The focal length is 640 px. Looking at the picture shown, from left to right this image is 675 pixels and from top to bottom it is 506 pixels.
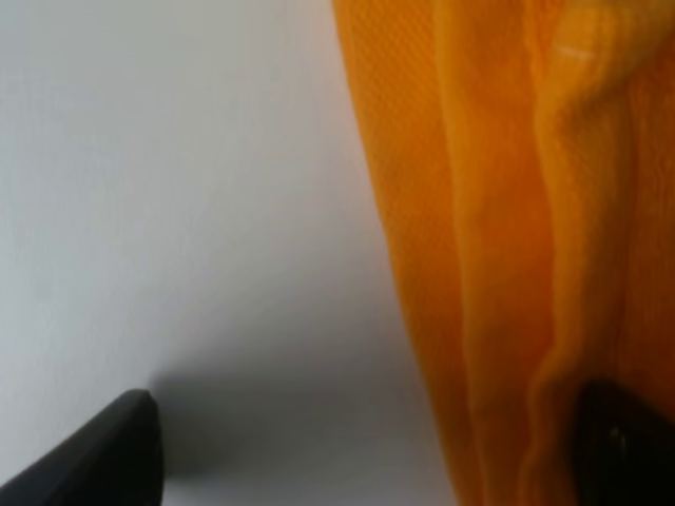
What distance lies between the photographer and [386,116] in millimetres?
109

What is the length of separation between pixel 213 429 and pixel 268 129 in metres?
0.06

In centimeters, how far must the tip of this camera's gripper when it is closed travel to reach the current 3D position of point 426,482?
1.8

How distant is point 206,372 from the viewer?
4.62 inches

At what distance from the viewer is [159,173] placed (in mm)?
111

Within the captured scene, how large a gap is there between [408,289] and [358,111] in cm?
3.3

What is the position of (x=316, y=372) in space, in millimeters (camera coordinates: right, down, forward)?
(-5, 21, 119)

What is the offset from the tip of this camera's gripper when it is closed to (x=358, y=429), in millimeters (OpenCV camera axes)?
(-1, 3, -2)

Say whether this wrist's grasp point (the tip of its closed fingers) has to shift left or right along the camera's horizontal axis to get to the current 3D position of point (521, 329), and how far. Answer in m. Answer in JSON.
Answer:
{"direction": "right", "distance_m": 0.028}

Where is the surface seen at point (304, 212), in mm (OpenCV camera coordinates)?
(-7, -8, 114)

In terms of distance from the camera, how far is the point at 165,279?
0.374ft

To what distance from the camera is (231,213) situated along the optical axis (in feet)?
0.37

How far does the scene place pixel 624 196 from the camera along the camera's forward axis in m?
0.10

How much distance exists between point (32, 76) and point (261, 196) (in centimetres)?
4.2

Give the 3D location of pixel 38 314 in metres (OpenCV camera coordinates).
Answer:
(-0.053, 0.010, 0.113)

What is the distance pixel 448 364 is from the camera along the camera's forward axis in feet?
0.38

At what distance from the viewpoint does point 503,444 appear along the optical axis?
118 mm

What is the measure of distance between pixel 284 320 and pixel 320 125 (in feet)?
0.12

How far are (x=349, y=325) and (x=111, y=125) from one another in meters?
0.05

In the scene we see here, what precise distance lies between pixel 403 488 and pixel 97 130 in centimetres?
8.6

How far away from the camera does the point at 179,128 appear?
4.34 inches
